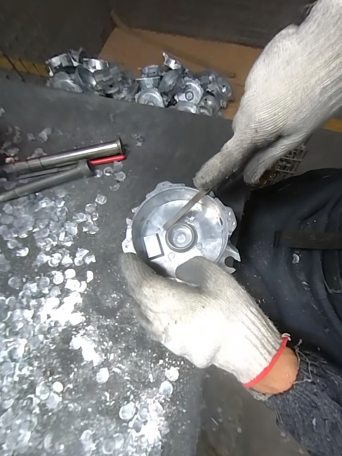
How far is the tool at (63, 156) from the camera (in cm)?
35.2
